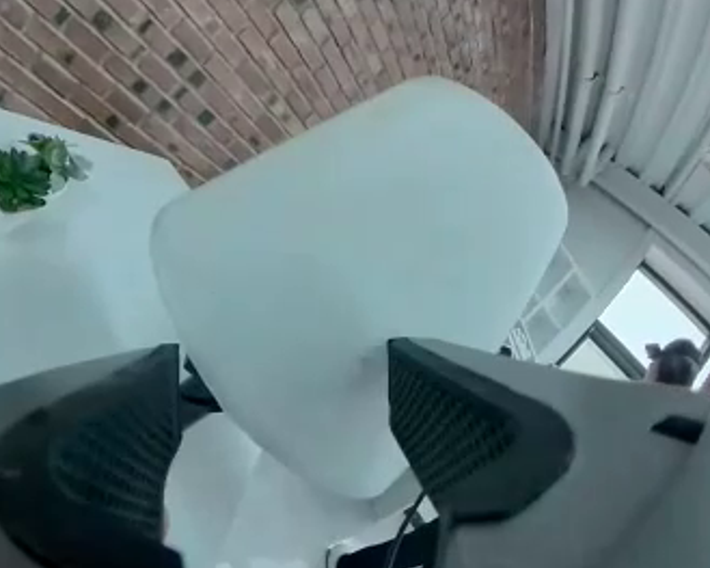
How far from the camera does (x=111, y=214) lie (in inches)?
16.11

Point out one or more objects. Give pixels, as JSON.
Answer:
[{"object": "lamp", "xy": [352, 266]}]

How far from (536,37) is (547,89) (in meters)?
0.501

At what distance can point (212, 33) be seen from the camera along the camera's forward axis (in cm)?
59.1

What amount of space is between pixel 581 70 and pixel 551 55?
8.94 inches

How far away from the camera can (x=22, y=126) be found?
28.8cm

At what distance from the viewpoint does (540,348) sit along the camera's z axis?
2135mm

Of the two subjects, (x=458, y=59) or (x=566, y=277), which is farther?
(x=566, y=277)

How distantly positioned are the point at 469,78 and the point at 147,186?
1.467 metres

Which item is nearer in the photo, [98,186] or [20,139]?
[20,139]

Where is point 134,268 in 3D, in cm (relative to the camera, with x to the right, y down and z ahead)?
(-30.6, -0.6, 40.0)

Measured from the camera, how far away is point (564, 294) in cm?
210.8

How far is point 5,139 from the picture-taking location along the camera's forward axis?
0.820ft

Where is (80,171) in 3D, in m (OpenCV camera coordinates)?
(-0.330, -0.118, 0.292)

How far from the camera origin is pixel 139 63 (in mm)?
543

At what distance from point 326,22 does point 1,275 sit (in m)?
0.975

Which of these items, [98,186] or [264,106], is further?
[264,106]

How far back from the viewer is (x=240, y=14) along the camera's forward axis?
59.2 centimetres
